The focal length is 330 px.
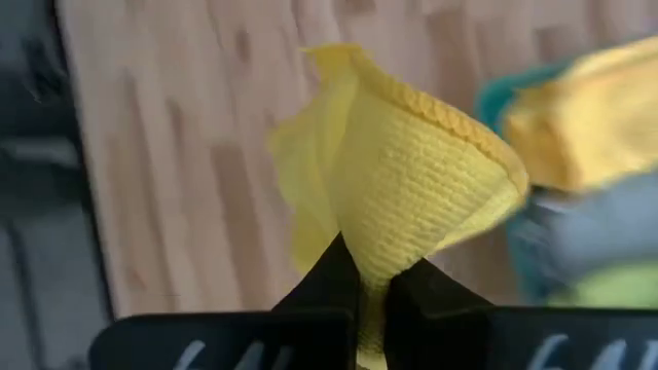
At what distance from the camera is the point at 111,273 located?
1.422ft

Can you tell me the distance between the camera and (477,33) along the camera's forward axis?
0.316 m

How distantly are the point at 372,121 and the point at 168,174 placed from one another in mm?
388

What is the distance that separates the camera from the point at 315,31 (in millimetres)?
355

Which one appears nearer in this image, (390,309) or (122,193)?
(390,309)

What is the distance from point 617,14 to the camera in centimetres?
28.8

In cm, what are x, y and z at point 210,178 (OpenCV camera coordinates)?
(-14.5, -1.1, 39.2)

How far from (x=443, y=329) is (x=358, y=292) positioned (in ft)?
0.073

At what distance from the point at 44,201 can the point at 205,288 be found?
26.6cm

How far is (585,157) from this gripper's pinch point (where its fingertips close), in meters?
0.228

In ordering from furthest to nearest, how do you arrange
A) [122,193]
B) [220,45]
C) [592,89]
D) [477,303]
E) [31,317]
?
1. [31,317]
2. [122,193]
3. [220,45]
4. [592,89]
5. [477,303]

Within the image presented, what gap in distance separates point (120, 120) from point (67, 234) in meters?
0.177

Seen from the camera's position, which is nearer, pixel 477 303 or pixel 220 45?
pixel 477 303

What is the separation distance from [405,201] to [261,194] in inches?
12.43

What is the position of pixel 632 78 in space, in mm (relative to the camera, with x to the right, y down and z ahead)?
(214, -78, 235)

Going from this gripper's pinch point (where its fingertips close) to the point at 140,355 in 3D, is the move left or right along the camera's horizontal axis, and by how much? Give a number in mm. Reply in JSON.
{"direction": "left", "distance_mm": 31}

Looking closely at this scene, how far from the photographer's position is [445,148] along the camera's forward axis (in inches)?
2.94

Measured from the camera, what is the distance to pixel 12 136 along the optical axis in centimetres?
46.1

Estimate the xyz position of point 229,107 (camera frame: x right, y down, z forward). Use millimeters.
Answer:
(-119, -92, 383)

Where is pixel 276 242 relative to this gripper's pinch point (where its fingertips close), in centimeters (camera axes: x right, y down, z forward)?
(-7.5, 4.3, 26.6)

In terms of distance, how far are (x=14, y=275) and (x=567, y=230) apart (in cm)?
70.1

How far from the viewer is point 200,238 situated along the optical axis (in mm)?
398

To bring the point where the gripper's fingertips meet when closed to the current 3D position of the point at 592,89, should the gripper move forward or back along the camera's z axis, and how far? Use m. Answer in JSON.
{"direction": "forward", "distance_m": 0.132}

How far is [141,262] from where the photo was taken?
0.421m

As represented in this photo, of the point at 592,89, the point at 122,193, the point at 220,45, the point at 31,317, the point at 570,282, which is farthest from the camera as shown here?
the point at 31,317

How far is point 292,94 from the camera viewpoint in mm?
363

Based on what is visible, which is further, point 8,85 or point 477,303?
point 8,85
